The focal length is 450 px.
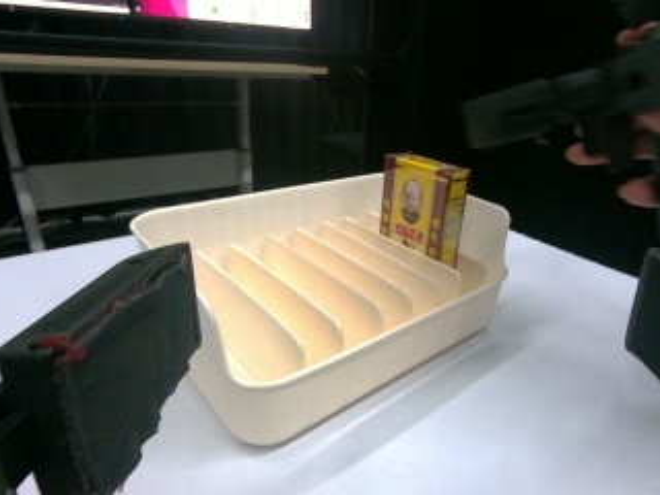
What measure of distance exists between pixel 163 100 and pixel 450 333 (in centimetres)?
191.0

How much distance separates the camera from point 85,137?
181.3 cm

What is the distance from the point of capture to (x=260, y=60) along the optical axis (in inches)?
48.47

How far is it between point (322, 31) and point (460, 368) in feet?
6.95

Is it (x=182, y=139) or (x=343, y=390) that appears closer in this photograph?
(x=343, y=390)

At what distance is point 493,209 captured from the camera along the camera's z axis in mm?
332

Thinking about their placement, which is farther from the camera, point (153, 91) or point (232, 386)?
point (153, 91)

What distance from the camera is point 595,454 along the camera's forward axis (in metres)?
0.23

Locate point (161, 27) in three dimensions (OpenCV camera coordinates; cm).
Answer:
(-55.9, -73.6, 155.1)

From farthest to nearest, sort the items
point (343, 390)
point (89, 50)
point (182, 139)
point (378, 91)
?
point (182, 139)
point (378, 91)
point (89, 50)
point (343, 390)

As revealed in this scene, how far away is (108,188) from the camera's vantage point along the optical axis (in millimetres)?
1709

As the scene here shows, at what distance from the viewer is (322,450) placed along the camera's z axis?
23.7 cm

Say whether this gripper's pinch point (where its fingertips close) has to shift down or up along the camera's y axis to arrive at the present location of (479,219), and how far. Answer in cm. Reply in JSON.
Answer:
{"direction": "up", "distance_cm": 2.9}

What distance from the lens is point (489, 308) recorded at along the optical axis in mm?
322

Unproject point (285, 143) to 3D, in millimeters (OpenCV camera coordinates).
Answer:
(-237, -571, 2494)

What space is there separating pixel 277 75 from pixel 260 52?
0.604 feet

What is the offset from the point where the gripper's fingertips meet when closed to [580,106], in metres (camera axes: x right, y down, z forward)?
(0.098, -0.074, 0.088)

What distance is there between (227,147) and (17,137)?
2.620 ft

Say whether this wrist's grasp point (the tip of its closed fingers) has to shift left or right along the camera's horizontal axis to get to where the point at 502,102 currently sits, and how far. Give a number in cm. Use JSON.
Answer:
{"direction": "right", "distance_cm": 6.4}

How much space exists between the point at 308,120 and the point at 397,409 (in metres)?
2.37

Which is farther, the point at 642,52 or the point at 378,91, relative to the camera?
the point at 378,91

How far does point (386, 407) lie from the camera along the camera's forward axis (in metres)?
0.27

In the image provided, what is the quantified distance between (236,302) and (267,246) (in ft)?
0.24

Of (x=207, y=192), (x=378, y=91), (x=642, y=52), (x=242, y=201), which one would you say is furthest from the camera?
(x=207, y=192)

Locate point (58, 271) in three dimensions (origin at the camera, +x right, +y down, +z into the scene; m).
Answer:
(-0.234, 0.021, 0.410)

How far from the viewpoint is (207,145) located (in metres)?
2.11

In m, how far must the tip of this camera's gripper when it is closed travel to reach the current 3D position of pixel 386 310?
0.17
